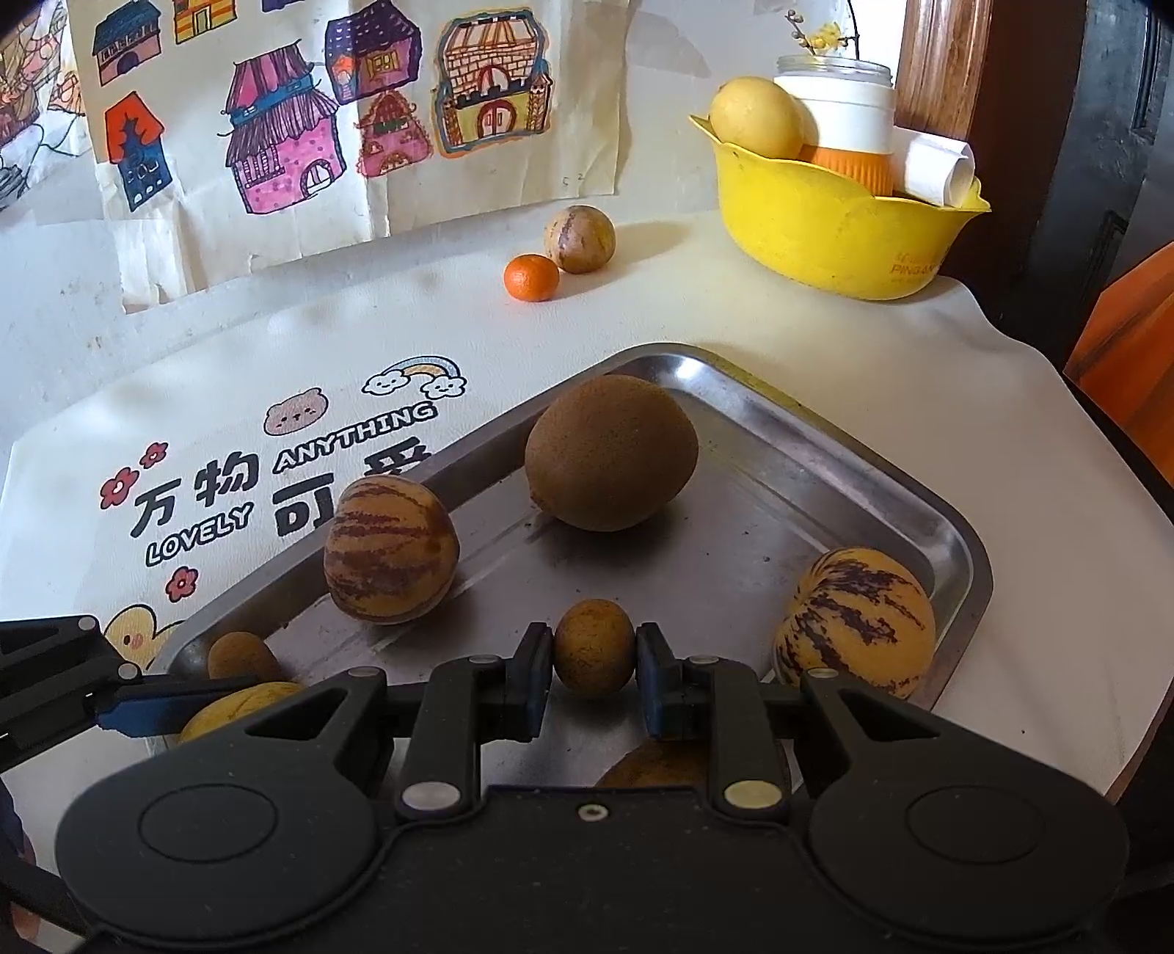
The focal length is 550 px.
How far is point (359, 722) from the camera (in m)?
0.076
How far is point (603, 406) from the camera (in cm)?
19.8
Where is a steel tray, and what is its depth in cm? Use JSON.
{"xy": [947, 514], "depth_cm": 20.0}
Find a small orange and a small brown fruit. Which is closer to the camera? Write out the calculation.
Small orange: at (530, 277), depth ≈ 31.4 cm
Small brown fruit: at (595, 657), depth ≈ 12.9 cm
Depths: 12.9 < 31.4
Closer to the camera: small brown fruit
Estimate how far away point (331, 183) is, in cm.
28.5
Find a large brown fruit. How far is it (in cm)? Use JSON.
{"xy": [613, 463], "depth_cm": 19.2}
